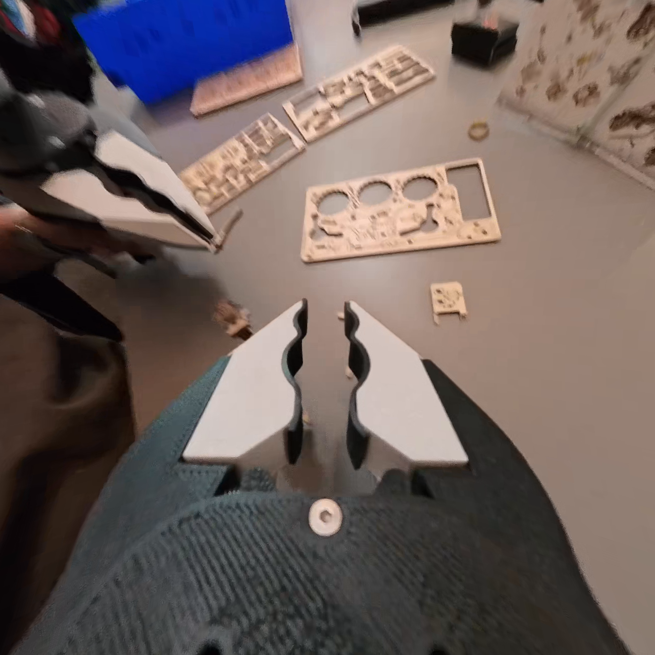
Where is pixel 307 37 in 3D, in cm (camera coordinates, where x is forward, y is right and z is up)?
(41.9, -3.0, 44.2)

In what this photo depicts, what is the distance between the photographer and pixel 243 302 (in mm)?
255

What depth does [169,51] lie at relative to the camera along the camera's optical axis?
0.394 meters

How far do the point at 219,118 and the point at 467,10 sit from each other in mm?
350

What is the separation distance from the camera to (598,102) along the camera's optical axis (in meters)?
0.214

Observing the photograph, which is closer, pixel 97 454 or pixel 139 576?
pixel 139 576

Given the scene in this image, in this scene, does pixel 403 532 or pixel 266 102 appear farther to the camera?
pixel 266 102

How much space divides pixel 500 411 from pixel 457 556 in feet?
0.518

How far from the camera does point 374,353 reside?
3.78 inches

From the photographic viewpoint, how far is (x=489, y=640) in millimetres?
38

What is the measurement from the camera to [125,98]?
18.92 inches

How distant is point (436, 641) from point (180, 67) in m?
0.621

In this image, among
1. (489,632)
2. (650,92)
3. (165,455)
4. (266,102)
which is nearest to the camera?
(489,632)

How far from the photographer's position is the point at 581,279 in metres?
0.194

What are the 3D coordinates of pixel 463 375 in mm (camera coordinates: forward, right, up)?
(188, 93, -33)

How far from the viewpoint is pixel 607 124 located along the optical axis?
21.7 cm

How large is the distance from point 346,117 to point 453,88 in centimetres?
11.9

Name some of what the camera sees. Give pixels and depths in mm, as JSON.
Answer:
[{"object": "blue bin", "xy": [184, 43], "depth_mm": 387}]
